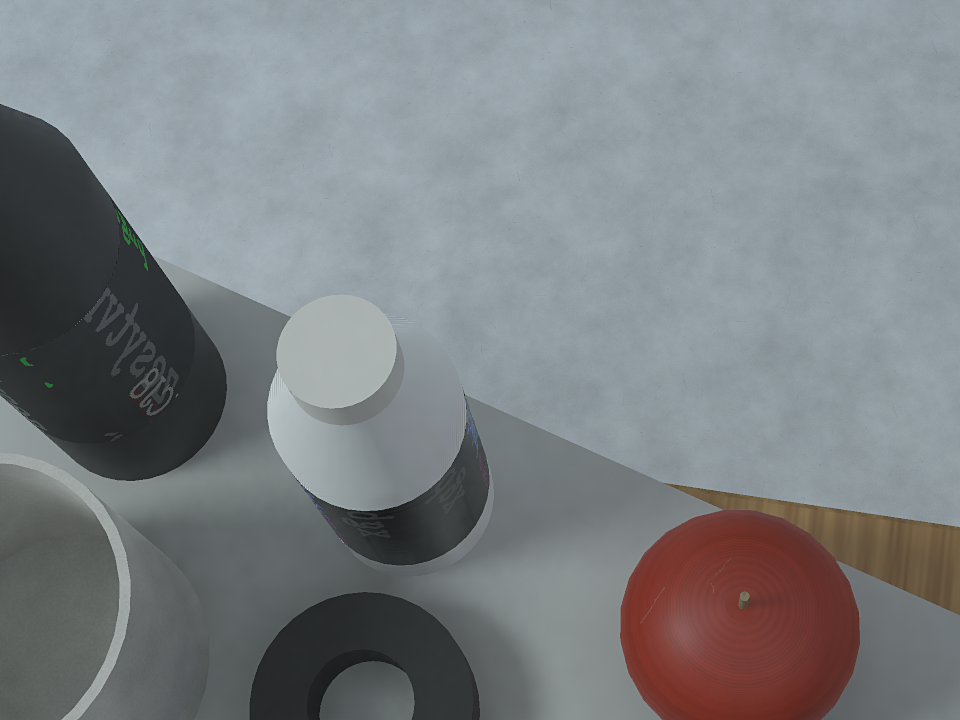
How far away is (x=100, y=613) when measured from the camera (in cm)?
51.8

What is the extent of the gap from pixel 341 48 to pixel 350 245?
0.21 metres

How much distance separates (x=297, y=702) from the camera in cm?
48.6

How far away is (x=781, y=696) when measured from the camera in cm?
43.9

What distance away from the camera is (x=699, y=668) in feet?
1.44

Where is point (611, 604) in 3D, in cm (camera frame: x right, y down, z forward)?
(4.0, 7.5, 50.6)

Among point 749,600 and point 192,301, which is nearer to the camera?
point 749,600

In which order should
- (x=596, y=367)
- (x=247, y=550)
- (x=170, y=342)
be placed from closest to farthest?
(x=170, y=342)
(x=247, y=550)
(x=596, y=367)

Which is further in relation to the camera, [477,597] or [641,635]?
[477,597]

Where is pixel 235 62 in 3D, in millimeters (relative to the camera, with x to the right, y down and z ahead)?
(-237, -288, 1595)

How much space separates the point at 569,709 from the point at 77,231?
0.674ft

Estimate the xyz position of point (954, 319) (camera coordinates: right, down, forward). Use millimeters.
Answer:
(410, -35, 1425)

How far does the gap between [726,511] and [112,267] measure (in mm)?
182

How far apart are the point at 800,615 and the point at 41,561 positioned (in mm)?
242

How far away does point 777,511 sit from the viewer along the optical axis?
1.682 feet

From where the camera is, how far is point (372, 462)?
1.392ft

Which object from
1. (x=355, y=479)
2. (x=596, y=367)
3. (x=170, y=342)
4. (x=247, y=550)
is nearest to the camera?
(x=355, y=479)

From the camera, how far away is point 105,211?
0.43 metres

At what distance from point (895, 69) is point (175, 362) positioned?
116.0cm

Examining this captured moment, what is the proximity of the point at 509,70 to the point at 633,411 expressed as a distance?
0.36 metres

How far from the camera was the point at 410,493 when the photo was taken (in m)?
0.44

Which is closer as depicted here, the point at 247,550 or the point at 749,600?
the point at 749,600

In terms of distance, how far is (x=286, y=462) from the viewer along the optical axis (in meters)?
0.44
